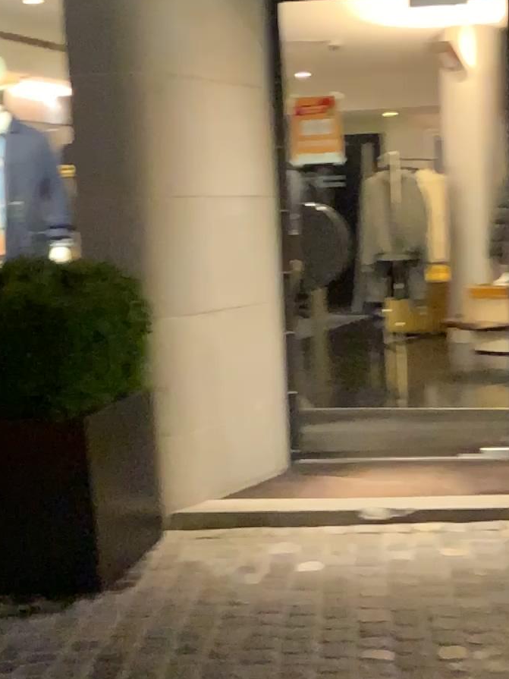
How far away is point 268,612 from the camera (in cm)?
371

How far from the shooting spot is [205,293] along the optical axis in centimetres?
497

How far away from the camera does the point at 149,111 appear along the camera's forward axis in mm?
4626

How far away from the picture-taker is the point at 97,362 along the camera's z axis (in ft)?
13.2

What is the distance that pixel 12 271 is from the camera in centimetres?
423

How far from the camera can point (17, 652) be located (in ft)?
11.6

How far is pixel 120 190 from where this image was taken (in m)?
4.59

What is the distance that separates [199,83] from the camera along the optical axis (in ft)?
16.4

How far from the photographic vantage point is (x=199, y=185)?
16.3ft
